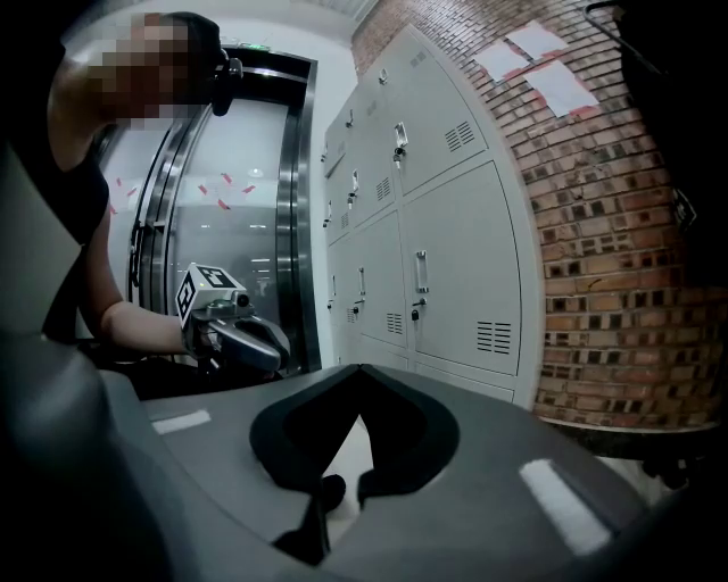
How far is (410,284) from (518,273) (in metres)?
0.265

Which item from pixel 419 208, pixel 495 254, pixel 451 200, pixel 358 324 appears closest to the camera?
pixel 495 254

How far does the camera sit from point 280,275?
999mm

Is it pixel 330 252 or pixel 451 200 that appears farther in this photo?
pixel 330 252

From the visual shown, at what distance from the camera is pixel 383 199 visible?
533mm

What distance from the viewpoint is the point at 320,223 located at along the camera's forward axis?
0.941 metres

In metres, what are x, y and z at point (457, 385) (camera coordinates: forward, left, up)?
(0.341, -0.221, -0.232)

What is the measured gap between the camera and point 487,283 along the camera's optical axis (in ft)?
0.949

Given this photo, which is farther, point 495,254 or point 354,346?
point 354,346

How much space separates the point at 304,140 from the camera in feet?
2.987

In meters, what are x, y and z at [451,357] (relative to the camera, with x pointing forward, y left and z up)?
(0.359, -0.204, -0.164)

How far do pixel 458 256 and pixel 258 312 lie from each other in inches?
41.04

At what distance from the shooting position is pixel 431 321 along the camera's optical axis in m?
0.406

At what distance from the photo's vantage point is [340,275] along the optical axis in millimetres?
819

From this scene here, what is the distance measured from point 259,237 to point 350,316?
763mm

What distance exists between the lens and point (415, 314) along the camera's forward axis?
0.439 meters

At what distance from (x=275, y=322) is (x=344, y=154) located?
1018mm
